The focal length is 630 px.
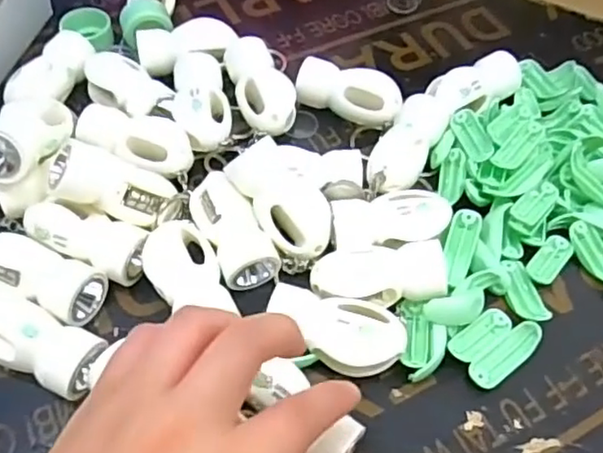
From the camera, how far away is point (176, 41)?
413 mm

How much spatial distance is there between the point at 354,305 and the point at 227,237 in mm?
76

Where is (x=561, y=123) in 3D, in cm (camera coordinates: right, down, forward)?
(16.1, -6.4, 39.0)

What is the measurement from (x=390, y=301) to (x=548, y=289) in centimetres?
9.3

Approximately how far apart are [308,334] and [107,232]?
114 mm

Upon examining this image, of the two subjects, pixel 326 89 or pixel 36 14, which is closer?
pixel 326 89

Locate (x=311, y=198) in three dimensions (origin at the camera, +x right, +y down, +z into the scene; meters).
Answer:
(0.005, -0.015, 0.334)

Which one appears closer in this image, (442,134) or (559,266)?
(559,266)

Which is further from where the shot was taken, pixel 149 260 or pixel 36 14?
pixel 36 14

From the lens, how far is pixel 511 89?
40.5 cm

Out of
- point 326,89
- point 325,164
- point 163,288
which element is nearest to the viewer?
point 163,288

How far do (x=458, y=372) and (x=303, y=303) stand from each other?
8.4 cm

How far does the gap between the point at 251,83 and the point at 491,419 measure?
235mm

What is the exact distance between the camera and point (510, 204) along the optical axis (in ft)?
1.14

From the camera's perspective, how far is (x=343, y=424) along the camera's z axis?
26.9cm

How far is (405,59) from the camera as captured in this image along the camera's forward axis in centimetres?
44.5

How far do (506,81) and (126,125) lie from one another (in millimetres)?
237

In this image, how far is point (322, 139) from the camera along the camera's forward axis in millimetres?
402

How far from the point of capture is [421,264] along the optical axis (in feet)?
1.04

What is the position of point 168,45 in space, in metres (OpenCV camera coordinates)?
(-0.085, -0.116, 0.412)

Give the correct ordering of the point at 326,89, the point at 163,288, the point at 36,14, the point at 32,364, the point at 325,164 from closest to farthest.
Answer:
the point at 32,364 < the point at 163,288 < the point at 325,164 < the point at 326,89 < the point at 36,14

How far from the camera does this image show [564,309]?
1.098 ft

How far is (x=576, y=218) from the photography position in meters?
0.35
